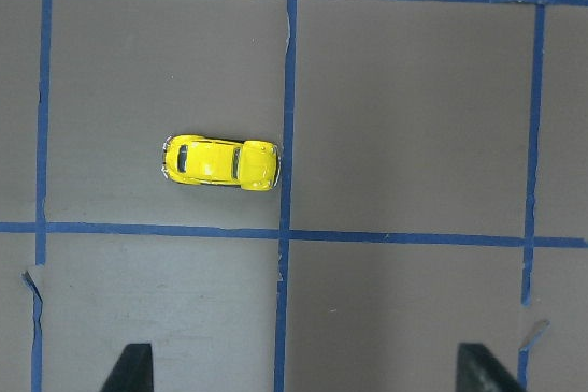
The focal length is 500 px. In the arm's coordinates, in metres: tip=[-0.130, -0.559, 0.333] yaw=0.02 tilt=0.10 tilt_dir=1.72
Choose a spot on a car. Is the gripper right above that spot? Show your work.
Car: at (196, 159)
Spot straight below the gripper: (279, 233)
Offset right in the image: about -0.078 m
Offset up in the image: about 0.074 m
Image right, in the arm's axes = (cos(yaw), sin(yaw)) = (cos(0.02), sin(0.02)) = (1.000, 0.020)
Image up, in the arm's axes = (-sin(yaw), cos(yaw)) = (-0.020, 1.000)
Move = offset right * image right + offset up * image up = -0.078 * (1.000, 0.020) + 0.074 * (-0.020, 1.000) = (-0.079, 0.072) m
Target = tip + move = (-0.130, -0.559) + (-0.079, 0.072) = (-0.209, -0.487) m
Distance to move = sqrt((-0.079)^2 + 0.072^2) = 0.107 m
Lined up (within 0.02 m)? 0.107 >= 0.02, so no
